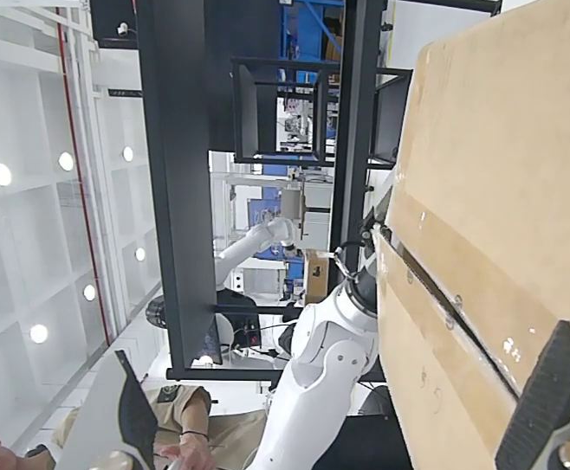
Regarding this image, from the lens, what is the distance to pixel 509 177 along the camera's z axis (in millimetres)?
135

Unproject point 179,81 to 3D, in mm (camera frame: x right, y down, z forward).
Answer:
(-184, -263, 821)

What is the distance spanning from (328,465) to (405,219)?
709 mm

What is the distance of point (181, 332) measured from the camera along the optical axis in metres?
0.793

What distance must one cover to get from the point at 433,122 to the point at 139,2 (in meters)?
0.612

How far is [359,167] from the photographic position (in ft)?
2.381

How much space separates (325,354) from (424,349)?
270mm

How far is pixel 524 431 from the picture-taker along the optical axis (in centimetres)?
7.2

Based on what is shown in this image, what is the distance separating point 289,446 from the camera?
0.492 metres

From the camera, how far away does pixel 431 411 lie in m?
0.200

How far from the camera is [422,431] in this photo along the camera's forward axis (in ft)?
0.703

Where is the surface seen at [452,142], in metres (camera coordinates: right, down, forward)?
(0.075, -0.042, 0.188)

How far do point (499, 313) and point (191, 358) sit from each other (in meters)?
0.779

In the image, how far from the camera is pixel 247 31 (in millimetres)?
3230

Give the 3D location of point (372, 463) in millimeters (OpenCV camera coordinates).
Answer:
(168, 467, 779)

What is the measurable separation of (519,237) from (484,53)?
3.13 inches

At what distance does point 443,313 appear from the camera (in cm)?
18.8

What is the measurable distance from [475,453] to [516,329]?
2.45 inches
